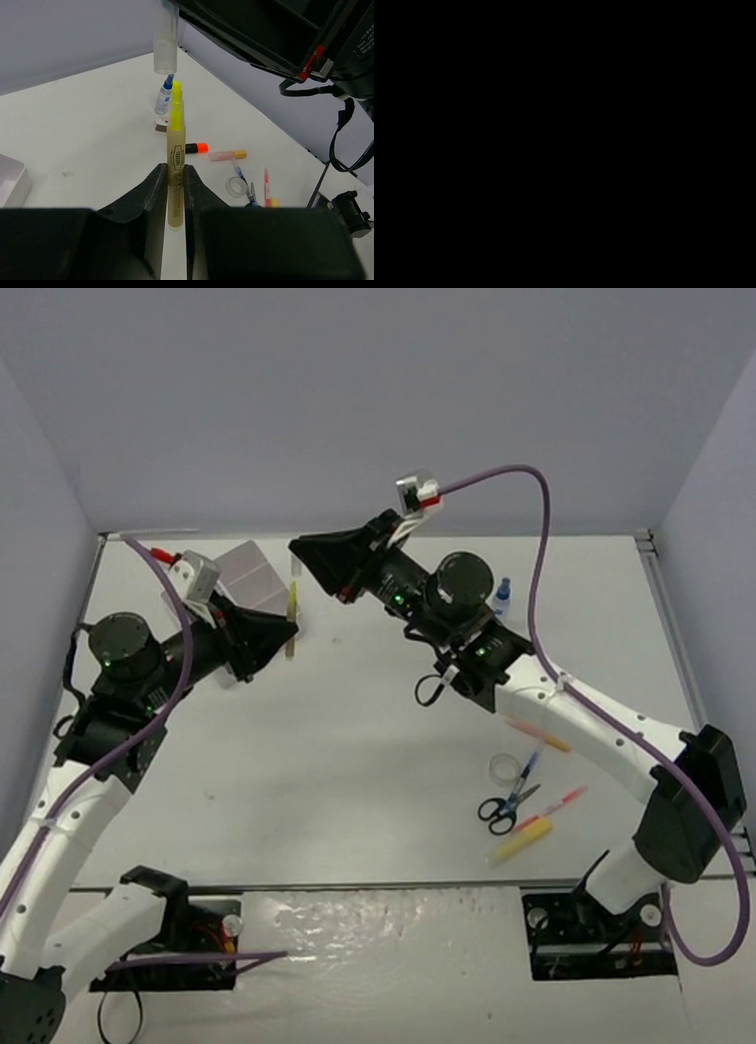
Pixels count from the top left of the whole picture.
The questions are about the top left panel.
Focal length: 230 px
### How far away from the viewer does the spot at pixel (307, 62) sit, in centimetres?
12 cm from the camera.

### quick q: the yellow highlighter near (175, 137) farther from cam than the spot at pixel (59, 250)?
Yep.

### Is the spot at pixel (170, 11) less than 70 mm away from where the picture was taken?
Nope.

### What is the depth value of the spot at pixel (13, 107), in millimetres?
Depth: 510 mm.

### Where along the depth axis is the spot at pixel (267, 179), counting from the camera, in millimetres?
Somewhere near 622 mm.

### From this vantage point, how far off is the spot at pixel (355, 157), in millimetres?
Looks like 731 mm.

